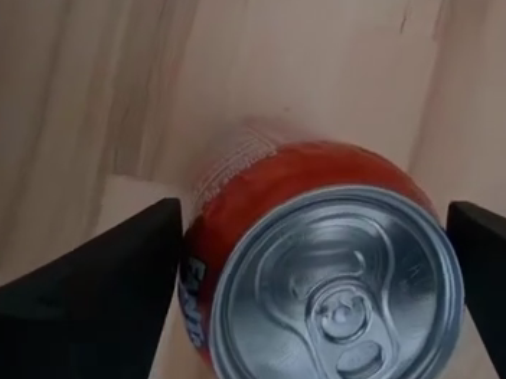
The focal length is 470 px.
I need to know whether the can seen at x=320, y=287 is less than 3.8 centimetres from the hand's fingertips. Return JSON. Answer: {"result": true}
